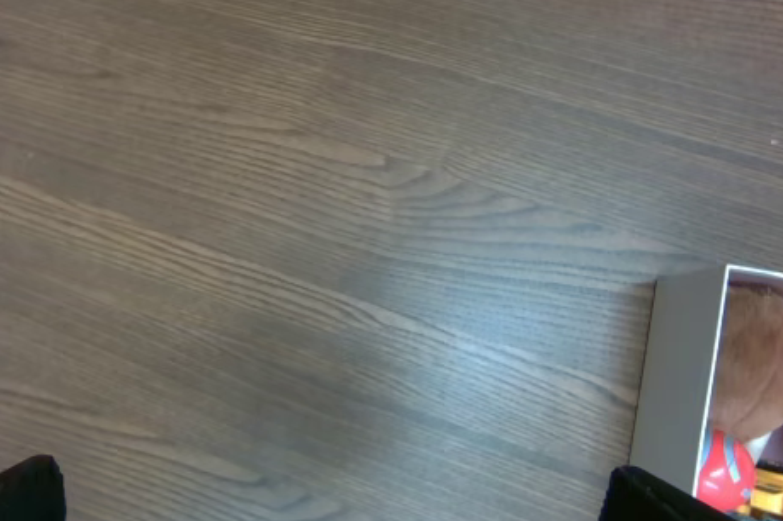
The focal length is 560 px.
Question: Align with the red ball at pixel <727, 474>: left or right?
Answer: right

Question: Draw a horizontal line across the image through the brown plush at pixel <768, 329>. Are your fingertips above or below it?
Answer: below

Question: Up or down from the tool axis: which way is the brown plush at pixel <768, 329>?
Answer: down

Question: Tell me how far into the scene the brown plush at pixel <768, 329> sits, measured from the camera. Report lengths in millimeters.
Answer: 358 mm

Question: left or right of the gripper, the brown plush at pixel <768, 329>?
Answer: right

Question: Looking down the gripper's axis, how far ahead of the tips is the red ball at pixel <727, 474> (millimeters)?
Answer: 204 mm

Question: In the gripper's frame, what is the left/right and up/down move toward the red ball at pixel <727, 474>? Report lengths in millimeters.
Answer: right by 261 mm, down by 200 mm

